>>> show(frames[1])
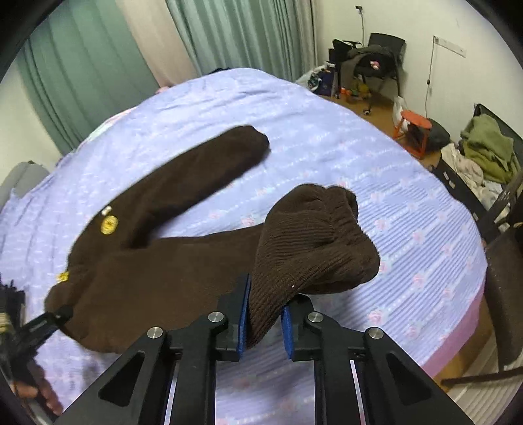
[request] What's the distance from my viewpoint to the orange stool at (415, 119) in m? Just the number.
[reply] 0.944
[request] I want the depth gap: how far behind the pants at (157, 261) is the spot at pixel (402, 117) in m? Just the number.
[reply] 0.725
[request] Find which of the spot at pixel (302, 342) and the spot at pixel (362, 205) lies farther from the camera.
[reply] spot at pixel (362, 205)
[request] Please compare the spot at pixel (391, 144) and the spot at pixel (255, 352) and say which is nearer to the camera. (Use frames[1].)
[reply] spot at pixel (255, 352)
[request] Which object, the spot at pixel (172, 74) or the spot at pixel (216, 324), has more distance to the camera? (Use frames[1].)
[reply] spot at pixel (172, 74)
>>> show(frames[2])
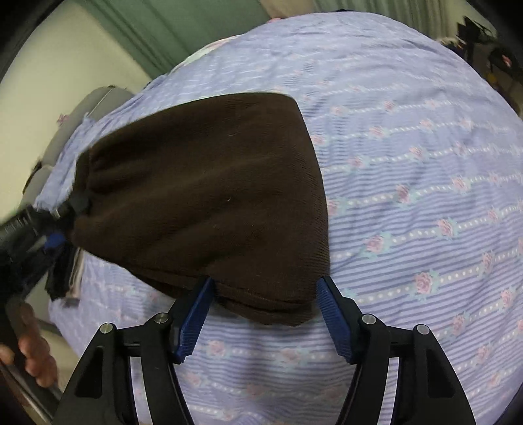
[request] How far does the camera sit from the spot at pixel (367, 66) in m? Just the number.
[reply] 0.269
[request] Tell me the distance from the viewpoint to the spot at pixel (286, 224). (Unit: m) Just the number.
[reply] 0.134
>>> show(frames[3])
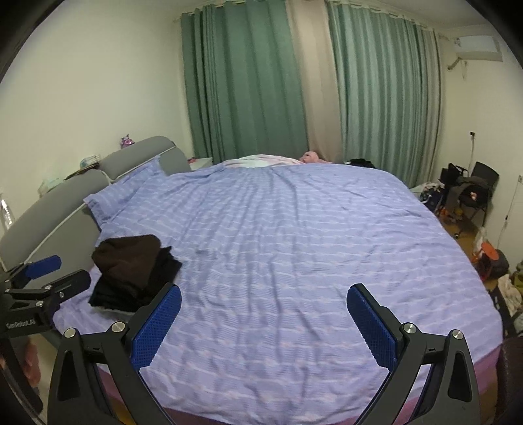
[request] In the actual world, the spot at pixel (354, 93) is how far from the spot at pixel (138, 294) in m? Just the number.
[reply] 2.519
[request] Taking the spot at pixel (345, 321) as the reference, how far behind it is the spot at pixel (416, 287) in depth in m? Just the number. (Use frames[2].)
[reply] 0.068
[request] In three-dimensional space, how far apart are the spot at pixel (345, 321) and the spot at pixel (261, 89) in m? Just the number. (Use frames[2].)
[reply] 0.405
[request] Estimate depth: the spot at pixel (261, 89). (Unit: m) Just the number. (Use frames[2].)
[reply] 0.334
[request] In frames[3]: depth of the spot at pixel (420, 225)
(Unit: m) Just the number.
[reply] 0.846
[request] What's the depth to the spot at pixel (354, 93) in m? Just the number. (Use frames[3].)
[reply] 1.755
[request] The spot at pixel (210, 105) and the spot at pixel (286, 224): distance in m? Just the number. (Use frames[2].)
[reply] 0.110
